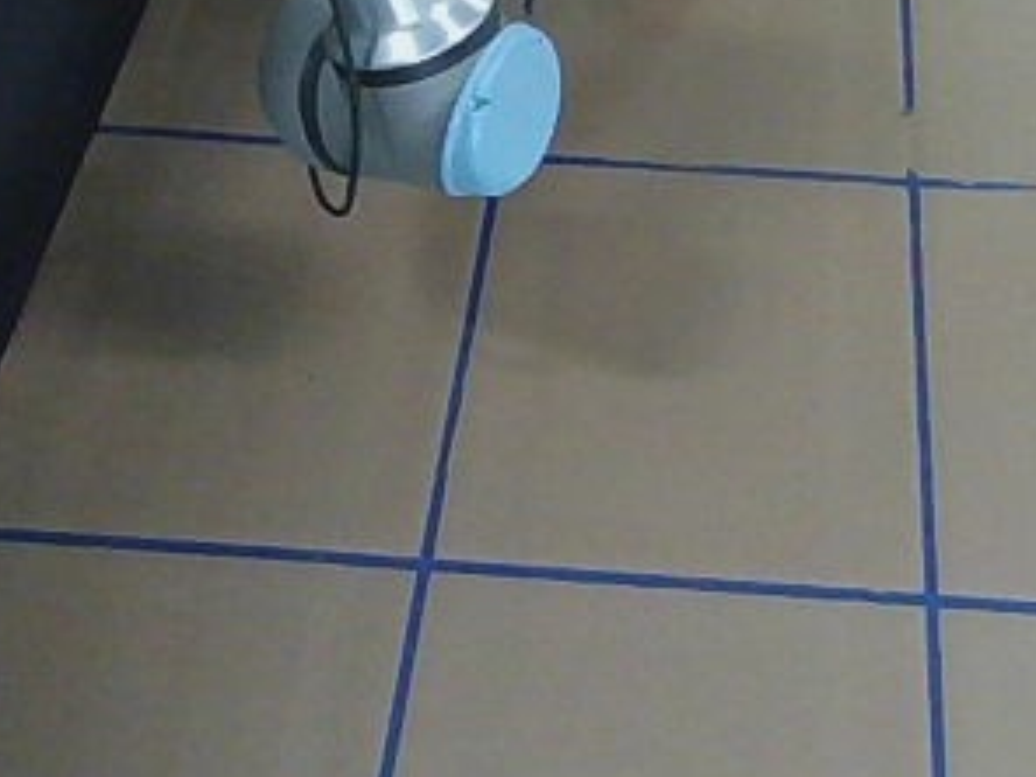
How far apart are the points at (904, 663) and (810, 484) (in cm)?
15.7
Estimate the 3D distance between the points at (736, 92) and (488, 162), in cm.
51.7
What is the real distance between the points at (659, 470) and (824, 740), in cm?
24.3
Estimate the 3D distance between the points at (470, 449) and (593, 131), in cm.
34.6
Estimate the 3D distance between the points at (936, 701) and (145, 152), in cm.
87.6
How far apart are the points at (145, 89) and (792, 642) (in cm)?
83.0
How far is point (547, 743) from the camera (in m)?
0.95
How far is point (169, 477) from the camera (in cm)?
106.6
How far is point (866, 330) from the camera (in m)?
1.15
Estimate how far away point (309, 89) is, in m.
0.87
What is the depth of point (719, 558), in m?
1.03
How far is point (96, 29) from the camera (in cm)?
146.1
